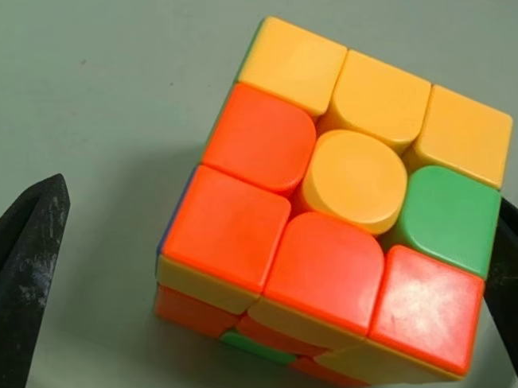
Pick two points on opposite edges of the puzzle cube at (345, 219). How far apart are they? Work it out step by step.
Real span ≈ 5.4 cm
Opposite edges: (201, 160), (485, 277)
Span in pixels = √((485 - 201)² + (277 - 160)²) = 307 px
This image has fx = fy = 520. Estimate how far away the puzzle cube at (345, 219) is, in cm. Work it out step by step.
Depth = focal length × real span / span in pixels = 520 × 5.4 / 307 = 9.1 cm
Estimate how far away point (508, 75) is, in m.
0.18
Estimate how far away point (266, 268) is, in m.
0.08
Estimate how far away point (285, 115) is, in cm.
9.4
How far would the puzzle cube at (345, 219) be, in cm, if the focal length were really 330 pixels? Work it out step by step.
Depth = focal length × real span / span in pixels = 330 × 5.4 / 307 = 5.8 cm
